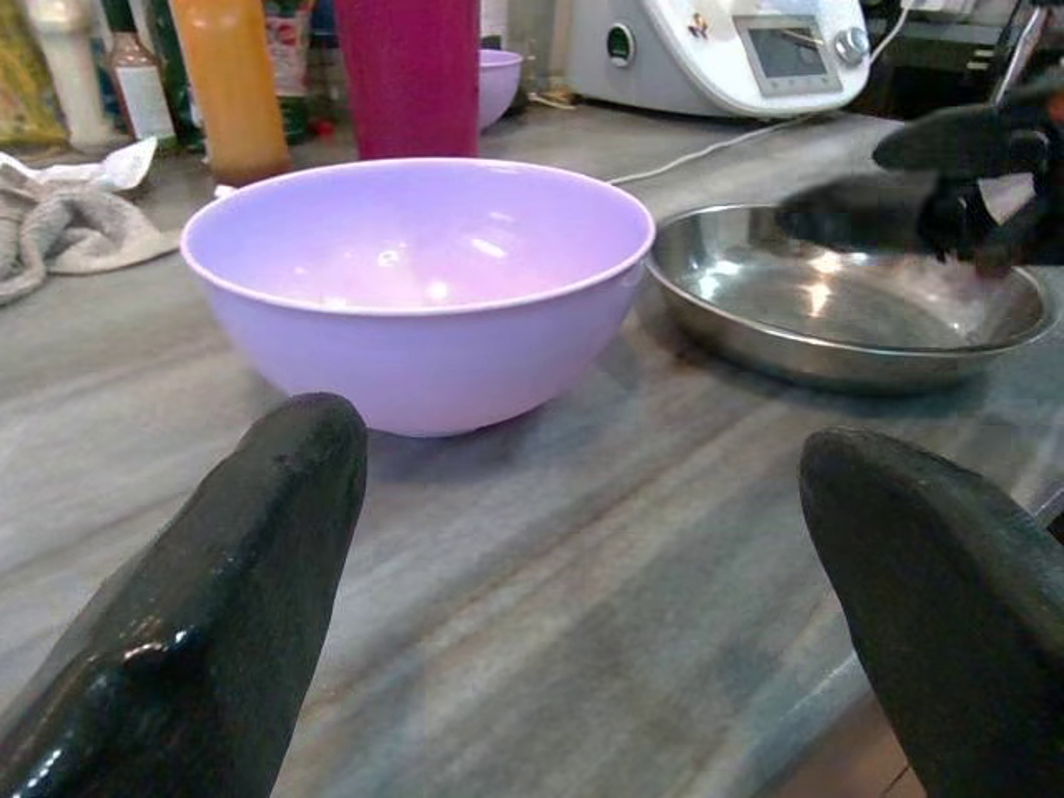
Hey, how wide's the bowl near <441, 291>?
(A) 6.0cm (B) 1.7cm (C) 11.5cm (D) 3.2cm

C

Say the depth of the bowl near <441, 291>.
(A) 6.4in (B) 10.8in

B

